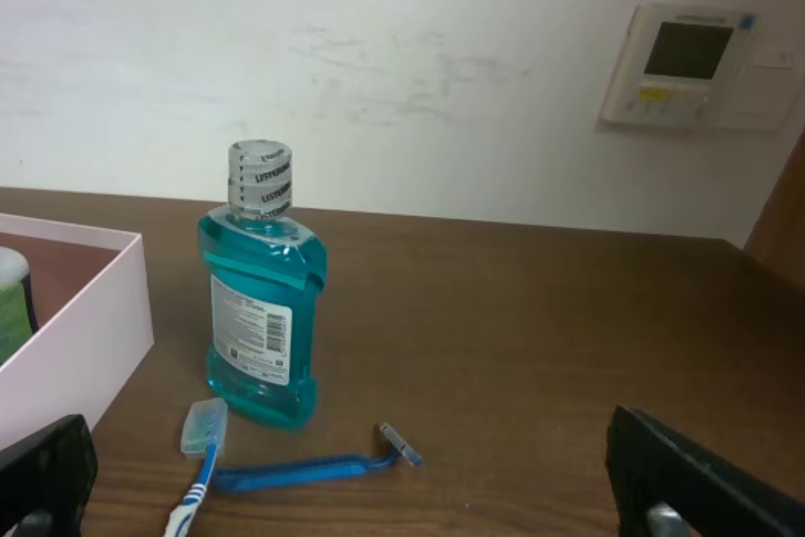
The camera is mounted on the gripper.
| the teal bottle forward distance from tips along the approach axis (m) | 0.16 |
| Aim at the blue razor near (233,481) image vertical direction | down |
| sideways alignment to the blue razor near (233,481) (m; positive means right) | -0.05 |
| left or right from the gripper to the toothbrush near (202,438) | left |
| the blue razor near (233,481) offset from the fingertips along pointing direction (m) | 0.12 |
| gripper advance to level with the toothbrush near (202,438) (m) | 0.15 |
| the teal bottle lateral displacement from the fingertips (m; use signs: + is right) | -0.04 |
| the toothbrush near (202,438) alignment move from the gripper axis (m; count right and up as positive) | -0.08, -0.15 |
